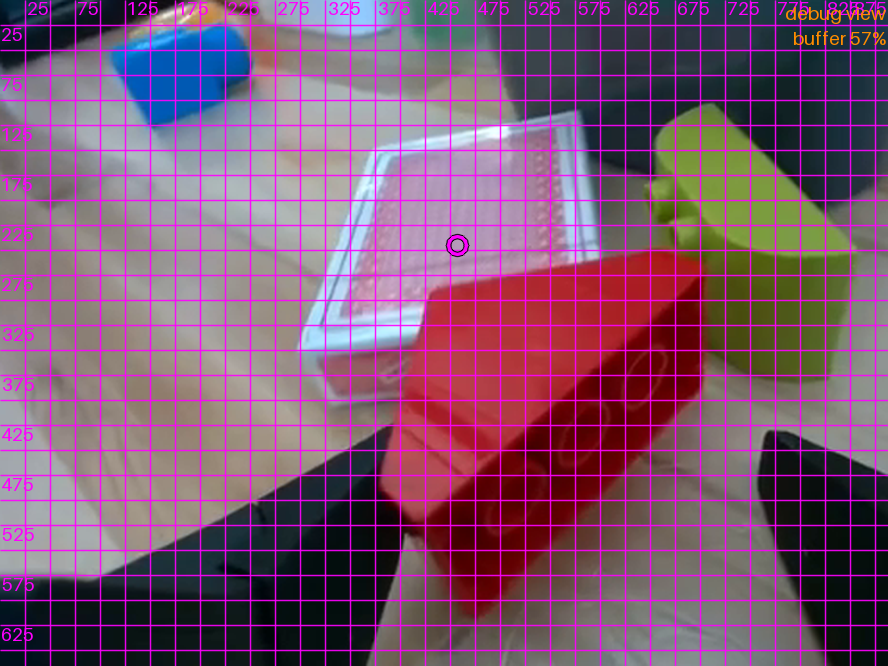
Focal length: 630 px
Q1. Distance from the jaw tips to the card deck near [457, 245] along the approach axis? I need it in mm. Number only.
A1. 39

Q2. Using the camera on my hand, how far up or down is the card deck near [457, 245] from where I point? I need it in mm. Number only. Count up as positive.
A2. +29

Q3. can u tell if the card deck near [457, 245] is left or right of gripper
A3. left

